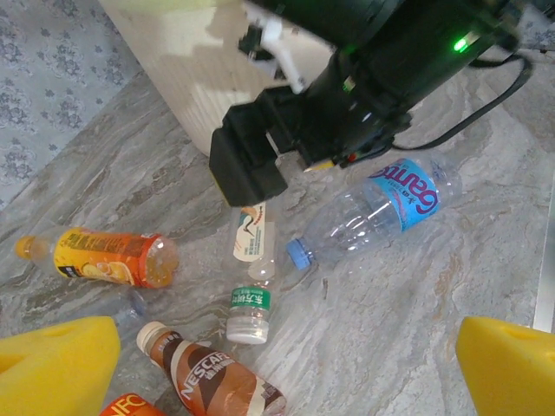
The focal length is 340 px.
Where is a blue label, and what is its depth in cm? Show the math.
Location: (408, 185)
Edges: (392, 164), (425, 218)
Size in the image = √((425 - 392)² + (218 - 164)²) = 63 px
Actual size ≈ 6.6 cm
Distance = focal length × actual size / size in the image = 340 × 6.6 / 63 = 35.6 cm
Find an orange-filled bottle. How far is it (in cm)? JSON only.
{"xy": [143, 260], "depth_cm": 36.0}
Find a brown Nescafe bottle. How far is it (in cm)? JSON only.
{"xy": [214, 386], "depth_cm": 28.2}
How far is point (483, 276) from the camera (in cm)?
35.1
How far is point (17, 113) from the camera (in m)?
0.503
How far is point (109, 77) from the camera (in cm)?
61.6
